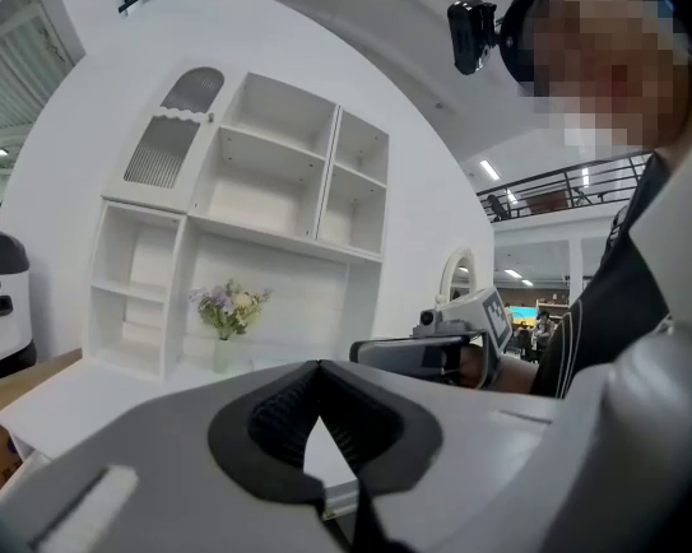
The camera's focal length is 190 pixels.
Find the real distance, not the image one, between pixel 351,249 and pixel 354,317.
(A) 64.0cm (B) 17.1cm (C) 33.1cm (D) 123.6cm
(C) 33.1cm
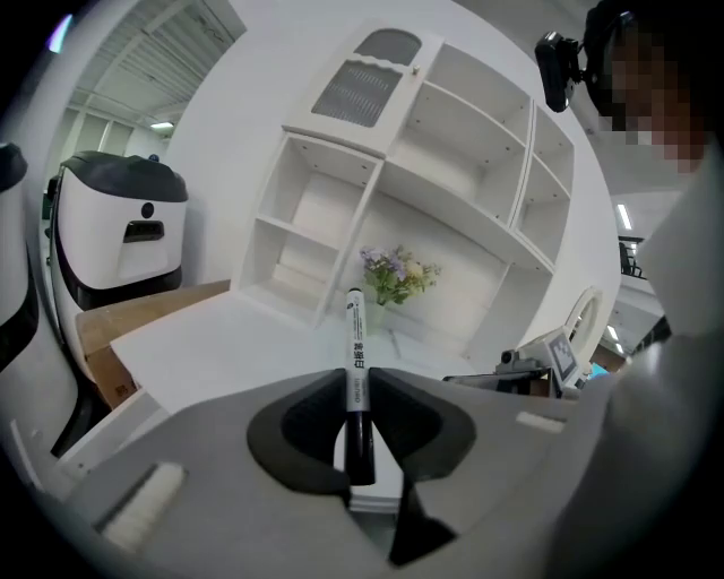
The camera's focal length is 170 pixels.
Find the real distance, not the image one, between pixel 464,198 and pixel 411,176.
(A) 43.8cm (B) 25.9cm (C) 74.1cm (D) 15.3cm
(D) 15.3cm
